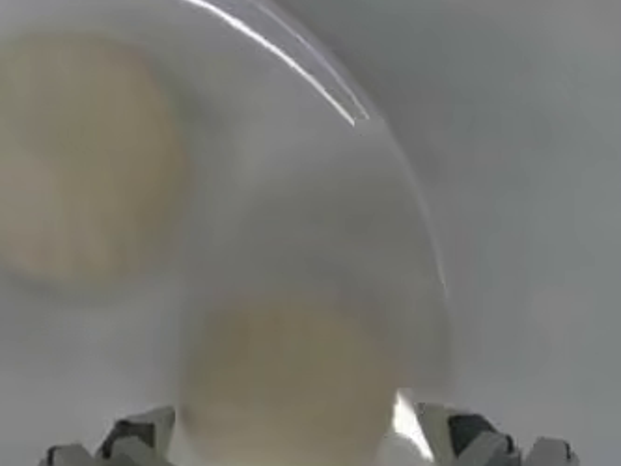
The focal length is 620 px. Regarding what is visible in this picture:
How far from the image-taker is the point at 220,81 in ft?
0.74

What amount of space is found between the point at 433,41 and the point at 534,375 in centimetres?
15.1

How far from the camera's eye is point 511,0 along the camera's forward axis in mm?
275

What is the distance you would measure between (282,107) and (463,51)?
0.287 ft

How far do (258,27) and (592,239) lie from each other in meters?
0.18

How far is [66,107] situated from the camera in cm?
20.4

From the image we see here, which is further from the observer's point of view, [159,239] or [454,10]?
[454,10]

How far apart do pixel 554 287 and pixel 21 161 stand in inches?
8.91

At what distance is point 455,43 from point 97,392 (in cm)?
20.0

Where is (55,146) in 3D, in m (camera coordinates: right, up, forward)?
(-0.086, 0.029, 0.203)

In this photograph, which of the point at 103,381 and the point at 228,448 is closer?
the point at 103,381

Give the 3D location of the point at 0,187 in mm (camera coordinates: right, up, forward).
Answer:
(-104, 15, 201)

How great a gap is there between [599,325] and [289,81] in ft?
0.60

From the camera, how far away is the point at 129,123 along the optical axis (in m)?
0.21

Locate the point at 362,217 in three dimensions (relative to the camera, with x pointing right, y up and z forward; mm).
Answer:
(20, 6, 243)

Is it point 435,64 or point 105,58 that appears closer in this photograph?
point 105,58

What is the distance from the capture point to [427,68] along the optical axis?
0.26 metres

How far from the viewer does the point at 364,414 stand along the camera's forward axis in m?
0.26

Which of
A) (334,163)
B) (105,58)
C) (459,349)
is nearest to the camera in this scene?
(105,58)

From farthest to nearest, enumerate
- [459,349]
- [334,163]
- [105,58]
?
[459,349], [334,163], [105,58]

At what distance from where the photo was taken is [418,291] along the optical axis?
25.3 cm

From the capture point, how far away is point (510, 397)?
27.4 centimetres

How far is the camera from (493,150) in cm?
27.2
